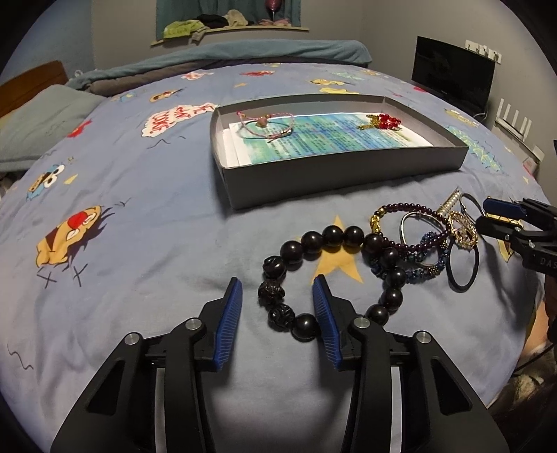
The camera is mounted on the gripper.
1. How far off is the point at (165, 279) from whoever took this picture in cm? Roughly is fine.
Approximately 11 cm.
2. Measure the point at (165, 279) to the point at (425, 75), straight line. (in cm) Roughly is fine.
The distance is about 196 cm.
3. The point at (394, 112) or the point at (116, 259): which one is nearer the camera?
The point at (116, 259) sits closer.
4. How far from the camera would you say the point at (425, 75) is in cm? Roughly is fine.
103 cm from the camera.
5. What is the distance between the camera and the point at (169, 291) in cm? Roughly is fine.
Roughly 11 cm from the viewpoint.
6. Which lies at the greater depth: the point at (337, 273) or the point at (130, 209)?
The point at (130, 209) is farther.
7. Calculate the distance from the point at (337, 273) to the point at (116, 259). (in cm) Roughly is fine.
Just about 15 cm.
